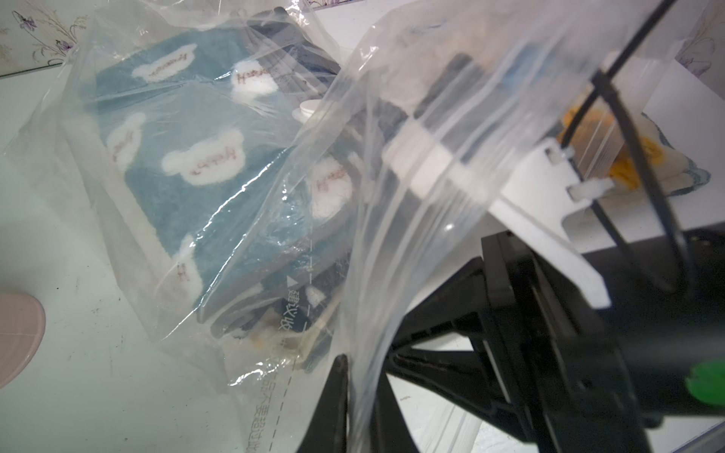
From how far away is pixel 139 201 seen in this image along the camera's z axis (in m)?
0.194

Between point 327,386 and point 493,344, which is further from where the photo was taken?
point 493,344

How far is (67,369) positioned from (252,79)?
31.2 centimetres

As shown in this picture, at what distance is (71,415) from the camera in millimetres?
230

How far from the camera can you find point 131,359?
24.6 cm

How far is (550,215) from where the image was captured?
8.3 centimetres

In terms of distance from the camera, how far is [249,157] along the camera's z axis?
174mm

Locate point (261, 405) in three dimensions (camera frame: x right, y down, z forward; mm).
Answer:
(-89, 156, 232)

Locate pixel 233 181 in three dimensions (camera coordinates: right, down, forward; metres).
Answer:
(-0.084, -0.026, 0.169)

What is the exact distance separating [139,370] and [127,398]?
2.2 centimetres

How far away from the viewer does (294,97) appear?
0.680 ft

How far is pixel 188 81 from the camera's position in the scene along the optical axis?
208 millimetres

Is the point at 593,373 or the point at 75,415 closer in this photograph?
the point at 593,373

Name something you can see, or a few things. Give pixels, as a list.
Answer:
- round white cap [310, 107]

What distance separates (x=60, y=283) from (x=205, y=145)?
25.6cm

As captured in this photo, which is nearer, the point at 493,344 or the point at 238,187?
the point at 493,344

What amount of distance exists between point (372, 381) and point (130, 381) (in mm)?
290

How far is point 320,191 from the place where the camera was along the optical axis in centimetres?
16.1
